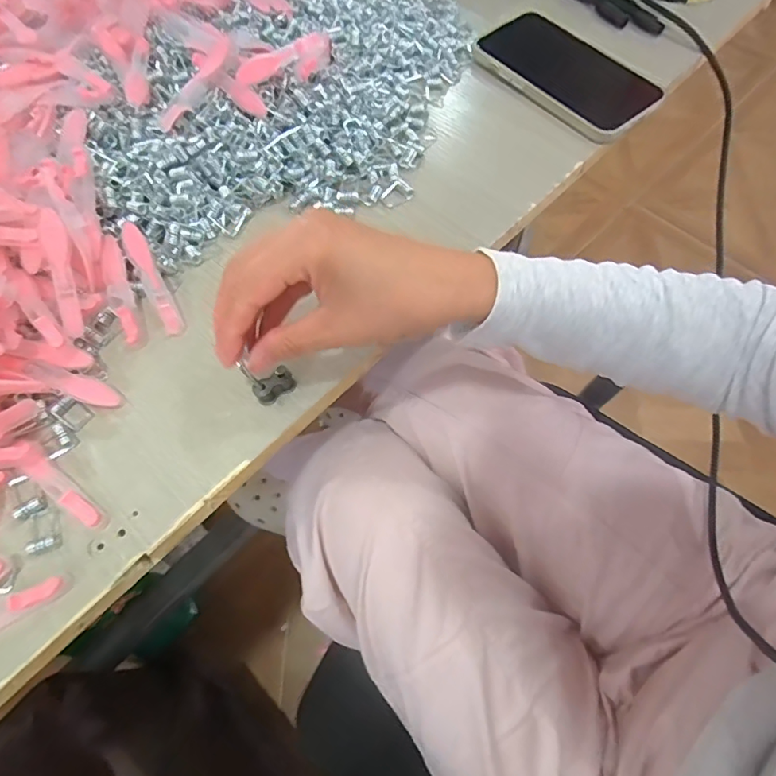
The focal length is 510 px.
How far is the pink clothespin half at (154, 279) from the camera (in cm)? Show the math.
Edges: (125, 223), (177, 334)
Actual size across the view ≈ 7.8 cm
Size in pixels = √((177 − 125)² + (334 − 223)²) = 123 px
Depth = focal length × actual size / size in pixels = 510 × 7.8 / 123 = 32.3 cm
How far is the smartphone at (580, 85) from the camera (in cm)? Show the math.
Edges: (492, 30), (636, 120)
Actual size across the view ≈ 13.7 cm
Size in pixels = √((636 − 492)² + (120 − 30)²) = 170 px
Depth = focal length × actual size / size in pixels = 510 × 13.7 / 170 = 41.1 cm
